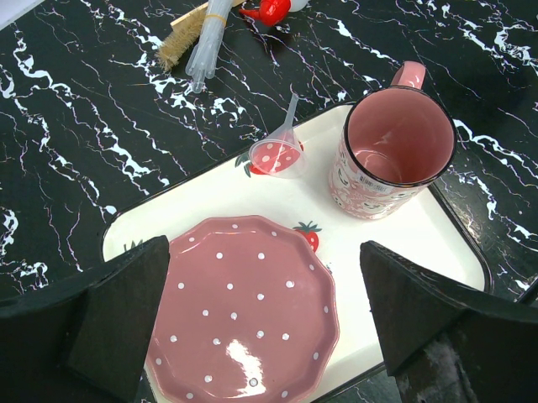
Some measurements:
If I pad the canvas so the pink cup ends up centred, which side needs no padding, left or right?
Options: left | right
left
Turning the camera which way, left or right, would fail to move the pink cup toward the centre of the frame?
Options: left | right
left
